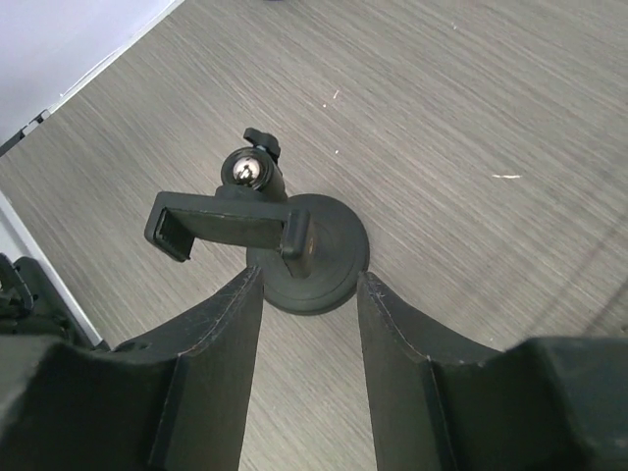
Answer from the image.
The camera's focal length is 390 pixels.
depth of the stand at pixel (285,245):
15.8 centimetres
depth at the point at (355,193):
36.6 centimetres
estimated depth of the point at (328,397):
31.7 centimetres
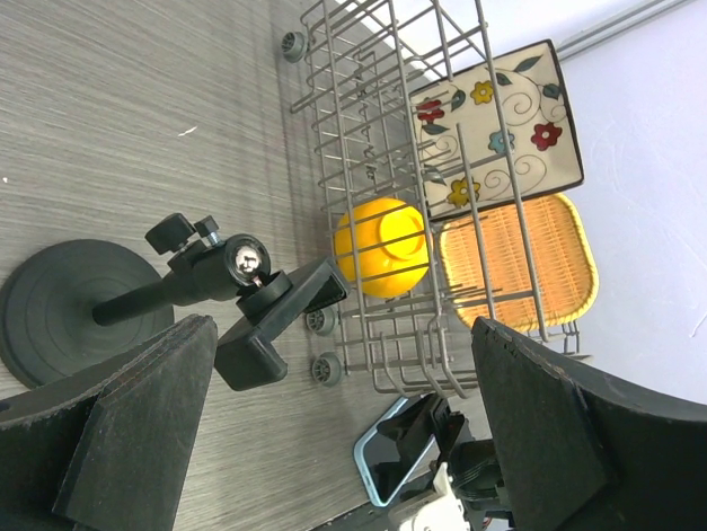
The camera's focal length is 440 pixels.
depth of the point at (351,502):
45.7 centimetres
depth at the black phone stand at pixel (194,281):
20.9 centimetres
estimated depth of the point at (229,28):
48.7 centimetres
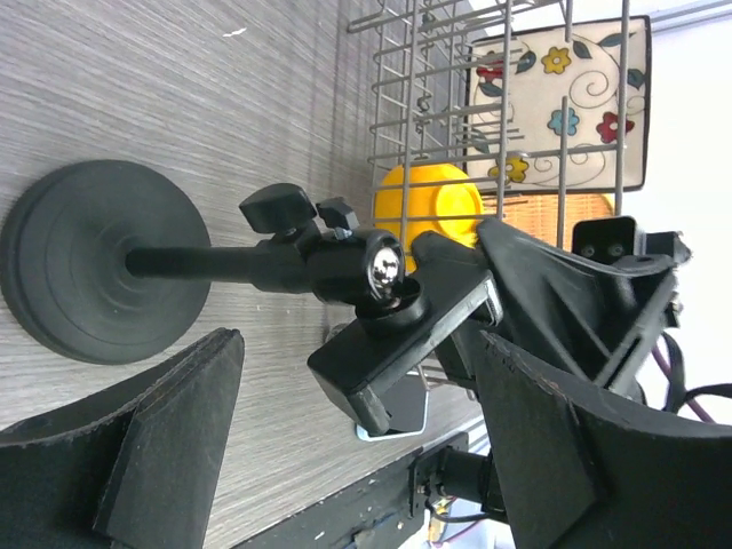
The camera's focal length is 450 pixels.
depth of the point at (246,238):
33.6 centimetres
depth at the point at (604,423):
6.8 centimetres
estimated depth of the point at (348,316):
44.7 centimetres
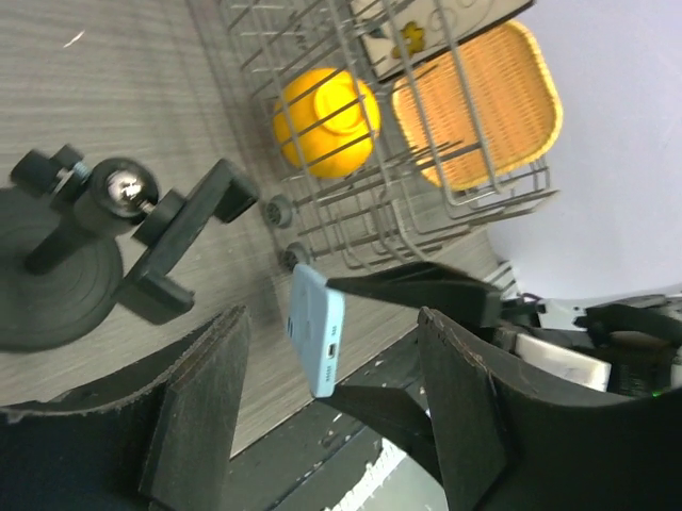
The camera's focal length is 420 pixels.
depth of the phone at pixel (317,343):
28.8 centimetres
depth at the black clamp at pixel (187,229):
16.6 centimetres
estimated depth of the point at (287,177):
46.6 centimetres
